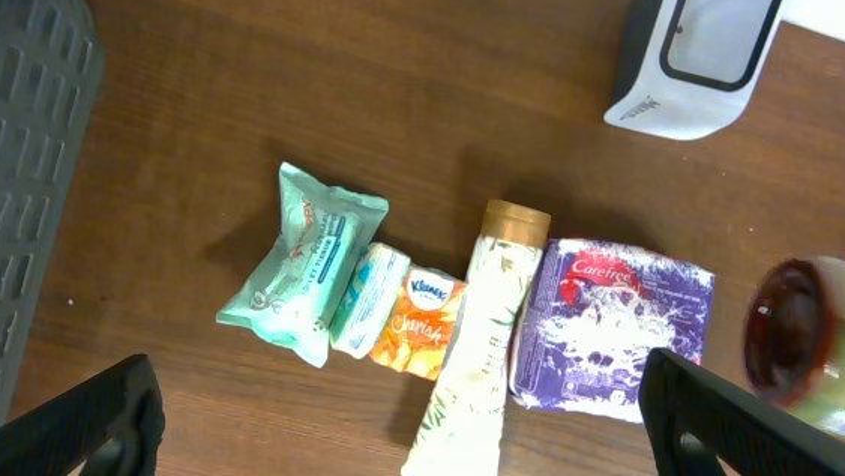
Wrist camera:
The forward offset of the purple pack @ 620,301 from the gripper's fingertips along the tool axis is 20.2 centimeters.
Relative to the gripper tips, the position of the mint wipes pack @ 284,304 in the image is higher.
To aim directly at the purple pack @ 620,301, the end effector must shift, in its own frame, down.
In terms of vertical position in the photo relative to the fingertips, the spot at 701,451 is further down.
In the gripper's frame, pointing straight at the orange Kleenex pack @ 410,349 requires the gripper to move down.
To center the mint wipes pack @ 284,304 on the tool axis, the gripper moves 7.8 centimeters left and 12.6 centimeters down.
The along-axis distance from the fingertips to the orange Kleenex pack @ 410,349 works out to 19.5 centimeters.
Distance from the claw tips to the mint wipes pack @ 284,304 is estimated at 23.9 centimeters.
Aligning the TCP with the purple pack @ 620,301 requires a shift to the right.
